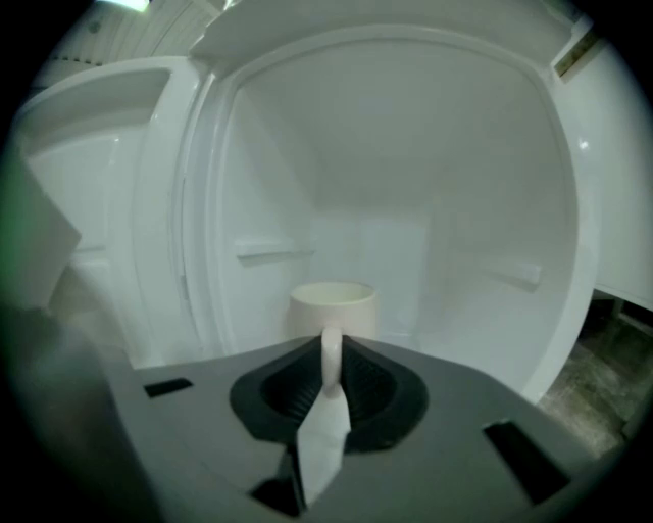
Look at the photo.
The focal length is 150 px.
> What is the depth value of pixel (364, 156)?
19.9 centimeters
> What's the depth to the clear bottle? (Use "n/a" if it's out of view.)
n/a
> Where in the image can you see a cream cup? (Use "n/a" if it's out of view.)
(332, 307)
